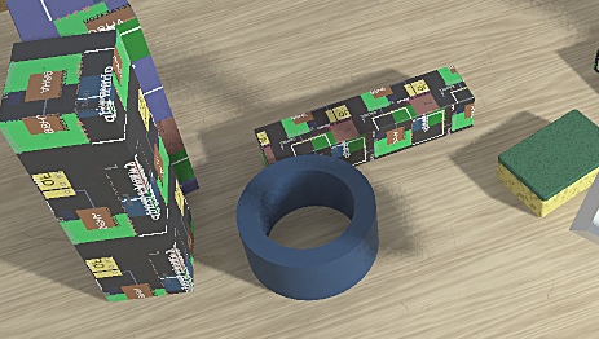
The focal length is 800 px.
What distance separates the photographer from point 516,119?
0.71 meters

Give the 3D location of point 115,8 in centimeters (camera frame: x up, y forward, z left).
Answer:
(11.0, 56.5, 12.6)

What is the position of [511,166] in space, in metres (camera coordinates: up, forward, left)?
(0.003, 0.640, -0.172)

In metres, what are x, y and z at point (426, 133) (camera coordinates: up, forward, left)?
(0.031, 0.695, -0.111)

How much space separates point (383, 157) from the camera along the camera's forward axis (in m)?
0.70

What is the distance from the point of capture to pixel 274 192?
25.31 inches

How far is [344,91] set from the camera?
75.7 cm

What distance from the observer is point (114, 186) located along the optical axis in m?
0.53

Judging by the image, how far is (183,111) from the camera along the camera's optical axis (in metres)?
0.77

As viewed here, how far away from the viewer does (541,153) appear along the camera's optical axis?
645 mm

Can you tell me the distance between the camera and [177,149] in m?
0.66

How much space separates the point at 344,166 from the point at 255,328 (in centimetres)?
14.5

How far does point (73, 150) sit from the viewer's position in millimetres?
501
